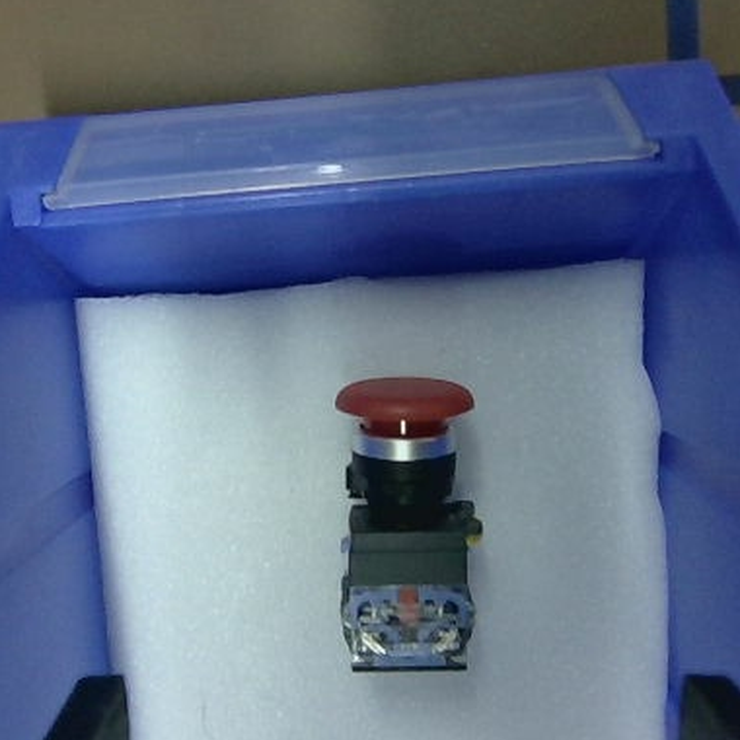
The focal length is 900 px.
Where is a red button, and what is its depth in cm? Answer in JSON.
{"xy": [396, 406], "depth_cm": 23.8}
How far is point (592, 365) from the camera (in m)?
0.27
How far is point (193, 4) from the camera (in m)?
0.29
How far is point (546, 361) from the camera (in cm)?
26.6
